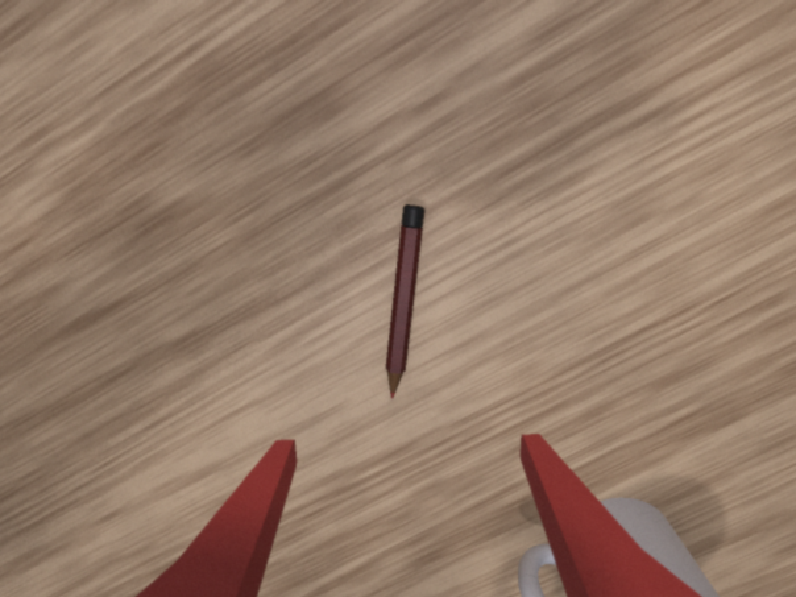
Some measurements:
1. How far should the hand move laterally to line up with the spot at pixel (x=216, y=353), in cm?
Looks like 9.7 cm left.
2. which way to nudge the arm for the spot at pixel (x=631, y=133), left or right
Right, no doubt.
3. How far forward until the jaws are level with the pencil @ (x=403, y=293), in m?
Looks like 0.151 m.
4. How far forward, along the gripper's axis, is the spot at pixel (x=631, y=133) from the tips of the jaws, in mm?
162 mm.
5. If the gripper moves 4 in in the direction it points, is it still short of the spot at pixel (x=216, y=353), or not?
yes
